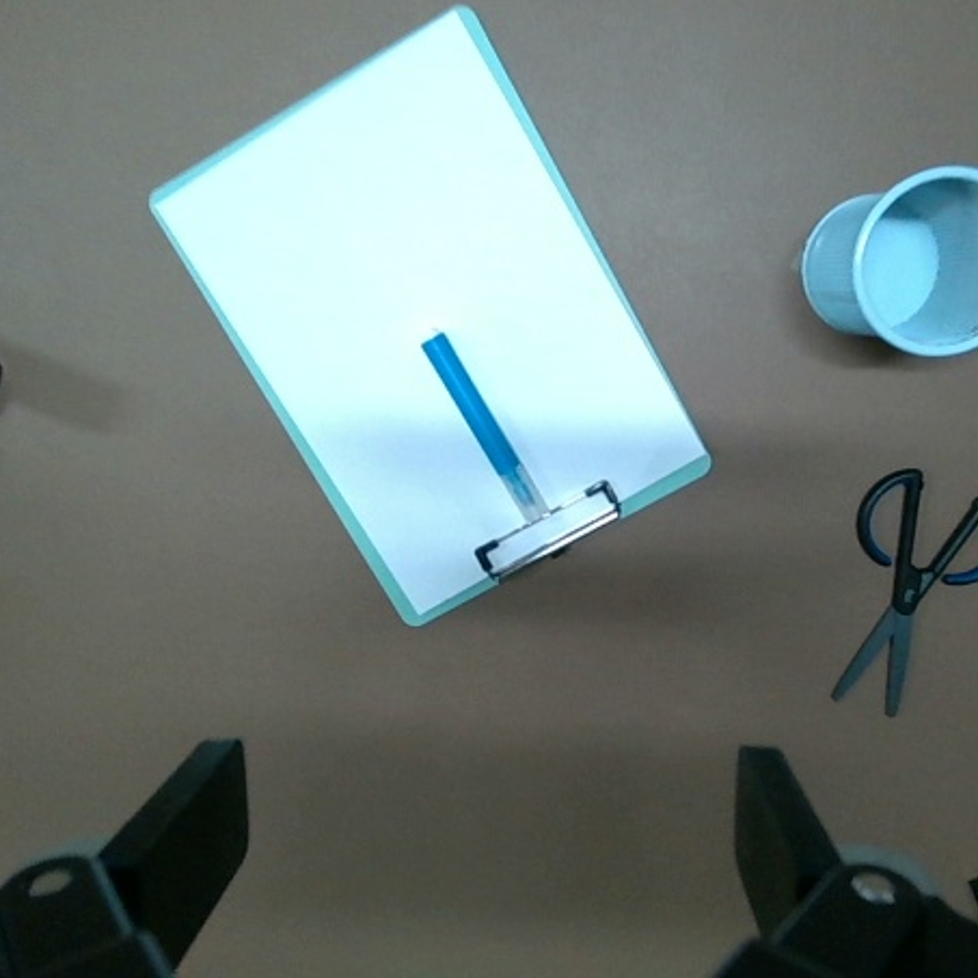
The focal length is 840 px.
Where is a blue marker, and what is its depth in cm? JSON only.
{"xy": [441, 352], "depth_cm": 49.9}
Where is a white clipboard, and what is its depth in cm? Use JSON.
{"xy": [398, 210], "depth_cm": 49.4}
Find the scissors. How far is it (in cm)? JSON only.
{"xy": [916, 579], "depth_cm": 52.7}
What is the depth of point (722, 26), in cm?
47.4
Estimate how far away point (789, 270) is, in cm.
49.8
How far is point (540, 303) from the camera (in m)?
0.503
